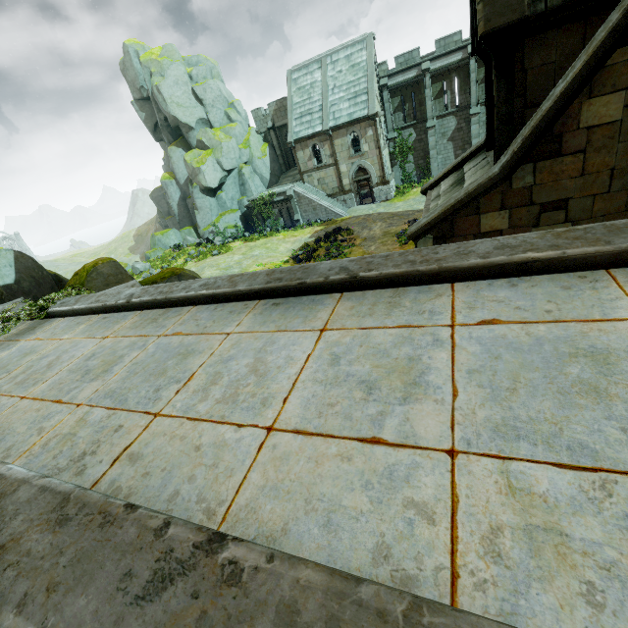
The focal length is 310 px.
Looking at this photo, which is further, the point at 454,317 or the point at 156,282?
the point at 156,282

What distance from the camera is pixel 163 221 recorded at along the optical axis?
57438mm

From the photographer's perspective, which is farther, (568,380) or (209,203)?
(209,203)

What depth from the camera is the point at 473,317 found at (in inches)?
113

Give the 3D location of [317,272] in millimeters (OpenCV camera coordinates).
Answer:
(47, -565, 4258)

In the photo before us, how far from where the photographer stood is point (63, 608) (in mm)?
1542

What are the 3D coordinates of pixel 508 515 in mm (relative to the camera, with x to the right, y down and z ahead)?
(952, 986, 1535)

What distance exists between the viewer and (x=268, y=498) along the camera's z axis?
1967mm

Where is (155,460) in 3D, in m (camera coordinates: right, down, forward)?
(-1.27, 1.18, 2.52)

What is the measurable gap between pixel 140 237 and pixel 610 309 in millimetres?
77482

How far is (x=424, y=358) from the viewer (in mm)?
2613

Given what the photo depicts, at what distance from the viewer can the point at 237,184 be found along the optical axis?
34.9 metres

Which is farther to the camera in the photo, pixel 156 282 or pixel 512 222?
pixel 156 282

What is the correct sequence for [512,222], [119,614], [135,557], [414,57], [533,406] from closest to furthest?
[119,614] < [135,557] < [533,406] < [512,222] < [414,57]

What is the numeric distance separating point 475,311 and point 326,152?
104ft

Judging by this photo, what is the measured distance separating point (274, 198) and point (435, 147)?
16.5m

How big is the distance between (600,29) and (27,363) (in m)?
10.8

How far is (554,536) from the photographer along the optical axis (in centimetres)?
142

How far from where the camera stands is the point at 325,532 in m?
1.71

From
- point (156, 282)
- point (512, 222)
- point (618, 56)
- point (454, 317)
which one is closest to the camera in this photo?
point (454, 317)

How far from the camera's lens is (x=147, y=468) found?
2.47 metres

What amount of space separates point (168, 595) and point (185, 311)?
13.5 ft

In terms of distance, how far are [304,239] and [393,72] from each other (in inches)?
695
